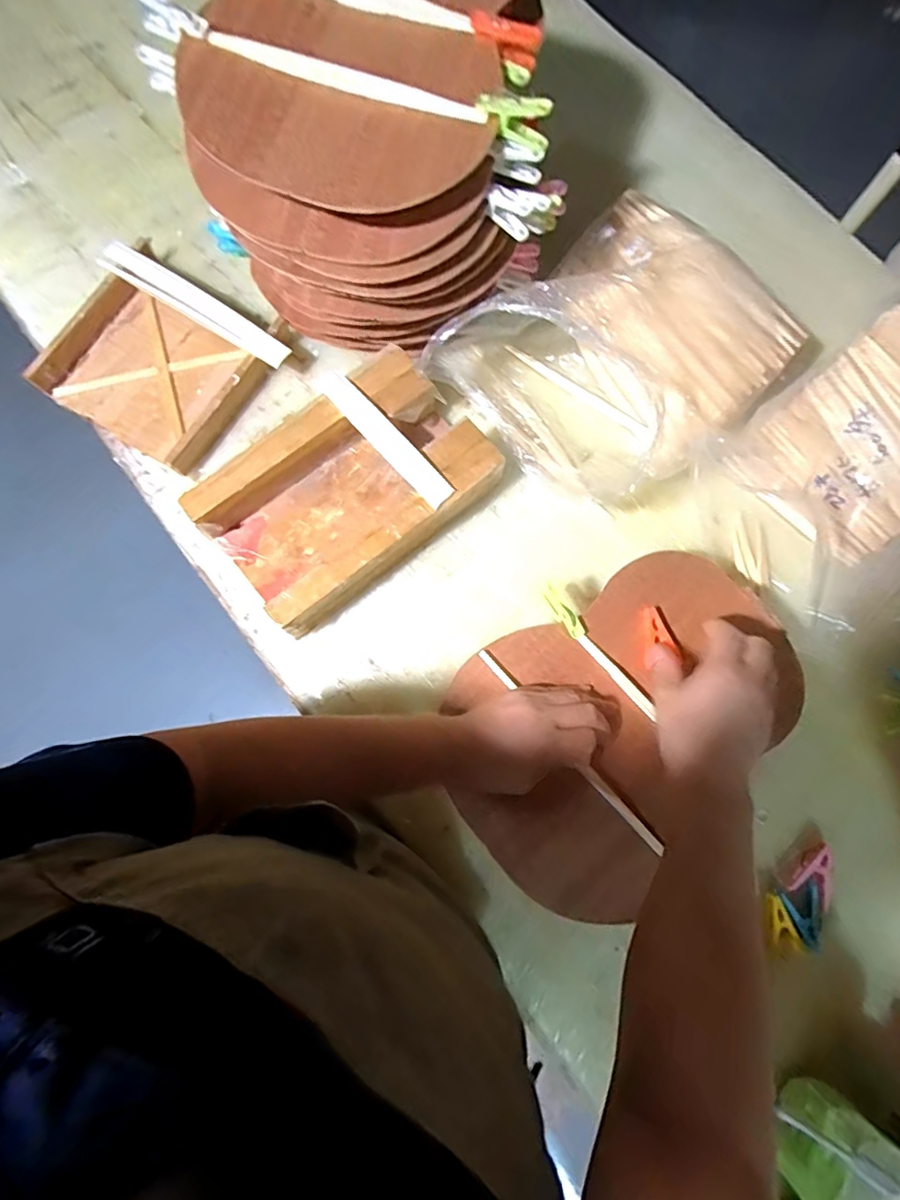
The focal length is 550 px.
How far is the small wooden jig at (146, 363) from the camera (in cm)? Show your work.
Opposite edges: (66, 324), (230, 424)
True span ≈ 21.0 cm
Span in the image = √((230 − 66)² + (424 − 324)²) = 192 px
Depth = focal length × true span ÷ span in the image = 550 × 21.0 ÷ 192 = 60.2 cm
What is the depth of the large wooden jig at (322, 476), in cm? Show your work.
Opposite edges: (251, 586), (470, 420)
True span ≈ 27.6 cm
Span in the image = √((470 − 251)² + (586 − 420)²) = 275 px
Depth = focal length × true span ÷ span in the image = 550 × 27.6 ÷ 275 = 55.2 cm
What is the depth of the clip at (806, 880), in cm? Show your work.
Opposite edges: (806, 834), (806, 915)
True span ≈ 7.4 cm
Span in the image = 915 − 834 = 81 px
Depth = focal length × true span ÷ span in the image = 550 × 7.4 ÷ 81 = 50.2 cm
